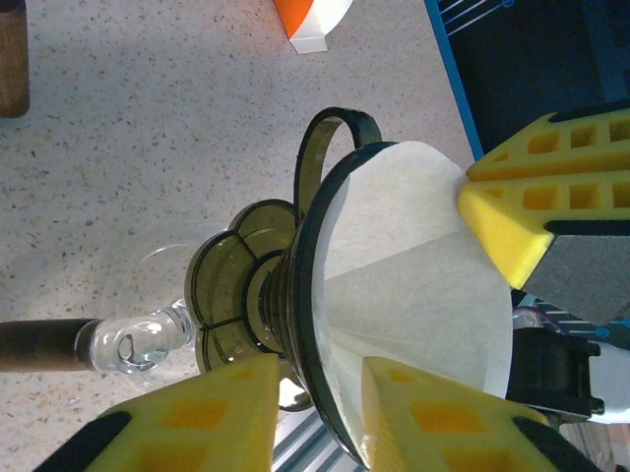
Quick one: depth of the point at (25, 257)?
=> Approximately 208 millimeters.
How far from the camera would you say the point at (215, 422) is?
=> Approximately 63 millimeters.
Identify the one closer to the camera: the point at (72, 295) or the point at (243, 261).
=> The point at (243, 261).
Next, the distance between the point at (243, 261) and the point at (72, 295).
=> Approximately 126 millimeters.
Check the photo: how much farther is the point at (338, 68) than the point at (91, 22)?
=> Approximately 163 millimeters.
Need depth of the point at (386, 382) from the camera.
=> Approximately 75 millimeters.
